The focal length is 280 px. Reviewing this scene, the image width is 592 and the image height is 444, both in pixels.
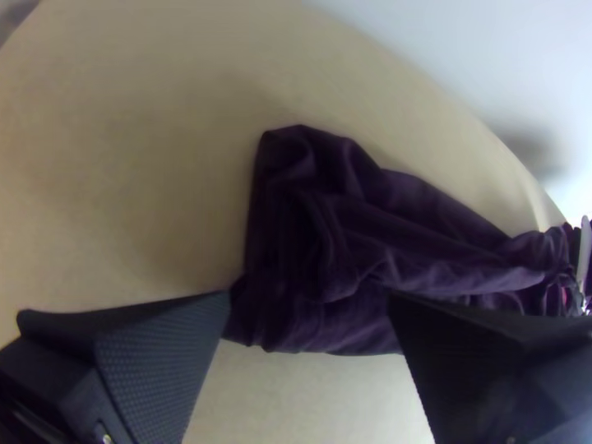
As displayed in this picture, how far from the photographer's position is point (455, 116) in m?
0.313

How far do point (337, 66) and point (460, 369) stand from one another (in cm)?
25.8

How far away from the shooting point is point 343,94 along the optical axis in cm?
23.0

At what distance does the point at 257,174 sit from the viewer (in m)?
0.176

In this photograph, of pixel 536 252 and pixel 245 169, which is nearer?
pixel 245 169

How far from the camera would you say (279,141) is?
0.177 m

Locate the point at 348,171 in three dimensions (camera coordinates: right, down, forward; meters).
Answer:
(0.032, -0.031, 0.170)

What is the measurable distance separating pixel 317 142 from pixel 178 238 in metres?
0.102

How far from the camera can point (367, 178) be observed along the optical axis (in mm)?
180

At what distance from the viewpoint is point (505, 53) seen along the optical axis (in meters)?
0.313

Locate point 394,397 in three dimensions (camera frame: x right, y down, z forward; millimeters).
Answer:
(78, 142, 188)

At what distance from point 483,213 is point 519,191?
17.5 centimetres

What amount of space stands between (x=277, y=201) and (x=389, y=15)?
1.227 ft

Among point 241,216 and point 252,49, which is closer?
point 241,216

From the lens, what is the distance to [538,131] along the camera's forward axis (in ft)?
1.488

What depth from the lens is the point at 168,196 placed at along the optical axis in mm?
154

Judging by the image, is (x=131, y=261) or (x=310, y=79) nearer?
(x=131, y=261)
